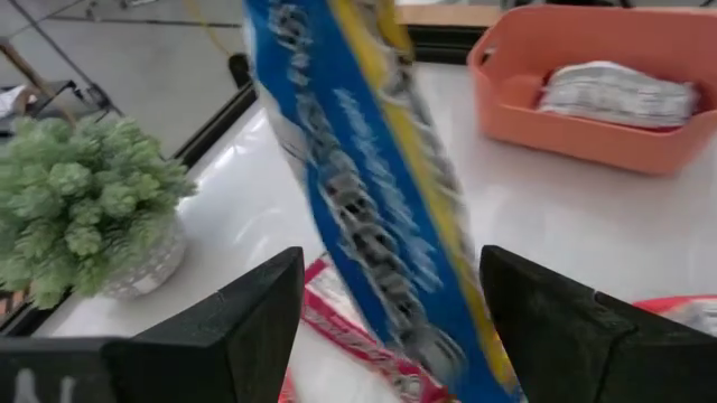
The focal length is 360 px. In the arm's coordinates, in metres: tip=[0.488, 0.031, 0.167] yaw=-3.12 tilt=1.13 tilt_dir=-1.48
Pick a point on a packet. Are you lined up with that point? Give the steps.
Packet: pixel (329, 49)
Spot straight below the gripper: (395, 267)
Error right in the image ≈ -0.007 m
Error up in the image ≈ 0.011 m
Image right, in the arm's axes = (cos(yaw), sin(yaw)) = (cos(-3.12), sin(-3.12)) = (-1.000, -0.022)
Image up, in the arm's axes = (-sin(yaw), cos(yaw)) = (0.022, -1.000)
Move = error right * image right + error up * image up = -0.007 * (-1.000, -0.022) + 0.011 * (0.022, -1.000) = (0.007, -0.011) m
Target = tip + move = (0.488, 0.031) + (0.007, -0.011) = (0.495, 0.020) m
Distance to move = sqrt(0.007^2 + (-0.011)^2) = 0.013 m
Lined up (within 0.02 m)? 0.013 < 0.02, so yes
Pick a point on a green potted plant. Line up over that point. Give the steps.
Green potted plant: pixel (93, 189)
Spot straight below the gripper: (395, 267)
Error right in the image ≈ -0.207 m
Error up in the image ≈ 0.117 m
Image right, in the arm's axes = (cos(yaw), sin(yaw)) = (cos(-3.12), sin(-3.12)) = (-1.000, -0.022)
Image up, in the arm's axes = (-sin(yaw), cos(yaw)) = (0.022, -1.000)
Move = error right * image right + error up * image up = -0.207 * (-1.000, -0.022) + 0.117 * (0.022, -1.000) = (0.210, -0.112) m
Target = tip + move = (0.488, 0.031) + (0.210, -0.112) = (0.698, -0.081) m
Distance to move = sqrt(0.210^2 + (-0.112)^2) = 0.238 m
Lined up already (within 0.02 m)? 0.238 >= 0.02, so no
